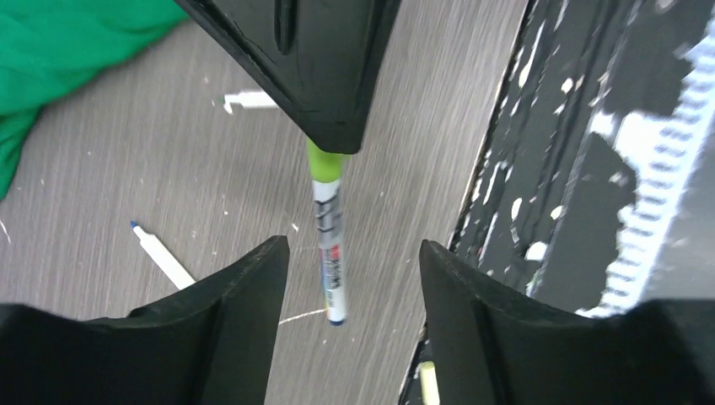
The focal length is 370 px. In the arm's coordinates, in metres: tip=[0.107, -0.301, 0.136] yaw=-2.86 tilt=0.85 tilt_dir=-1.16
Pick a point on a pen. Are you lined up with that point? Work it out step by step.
Pen: pixel (324, 162)
Spot straight below the gripper: (378, 223)
Offset right in the image: about -0.003 m
Offset up in the image: about 0.032 m
Image right, in the arm's axes = (cos(yaw), sin(yaw)) = (cos(-2.86), sin(-2.86)) = (-0.961, -0.278)
Image up, in the arm's axes = (-sin(yaw), cos(yaw)) = (0.278, -0.961)
Move = offset right * image right + offset up * image up = -0.003 * (-0.961, -0.278) + 0.032 * (0.278, -0.961) = (0.012, -0.030) m
Goal = tip + move = (0.107, -0.301) + (0.012, -0.030) = (0.119, -0.331) m
Length of the move = sqrt(0.012^2 + (-0.030)^2) = 0.032 m
Lined up (within 0.02 m)? 0.032 >= 0.02, so no
